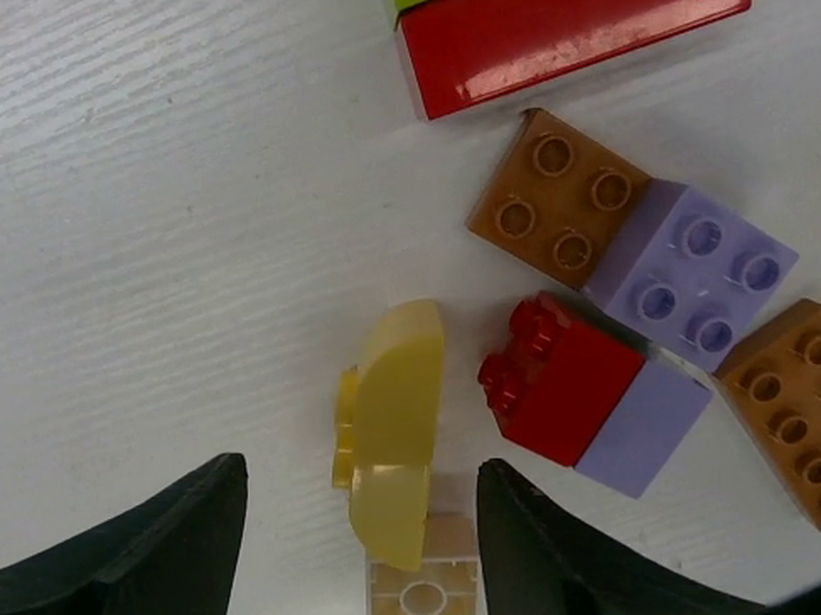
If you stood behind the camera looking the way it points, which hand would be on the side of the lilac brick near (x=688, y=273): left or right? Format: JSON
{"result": "right"}
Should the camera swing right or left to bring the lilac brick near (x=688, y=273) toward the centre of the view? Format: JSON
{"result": "right"}
